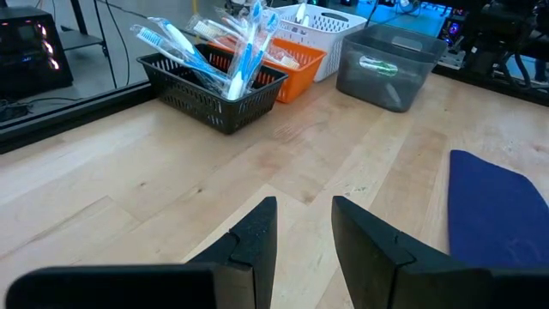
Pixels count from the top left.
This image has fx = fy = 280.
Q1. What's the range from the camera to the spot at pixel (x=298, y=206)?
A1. 9.7 inches

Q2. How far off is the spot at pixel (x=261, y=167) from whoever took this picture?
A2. 11.1 inches

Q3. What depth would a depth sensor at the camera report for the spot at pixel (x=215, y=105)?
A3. 11.5 inches

